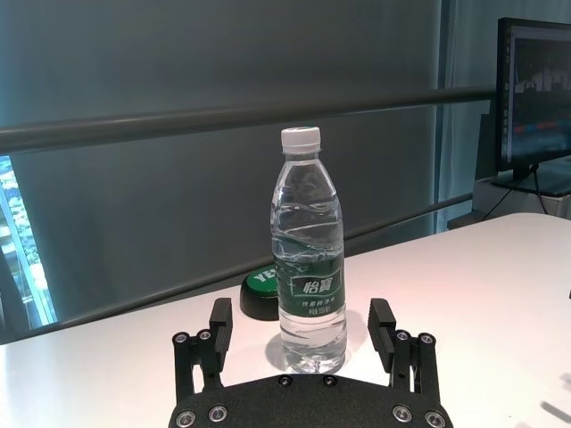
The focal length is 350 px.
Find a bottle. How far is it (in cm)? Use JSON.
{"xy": [308, 267], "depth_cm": 28.9}
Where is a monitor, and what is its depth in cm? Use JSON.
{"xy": [535, 88], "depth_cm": 90.0}
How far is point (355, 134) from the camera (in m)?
1.181
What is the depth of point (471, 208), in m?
1.273
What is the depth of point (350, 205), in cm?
124.2
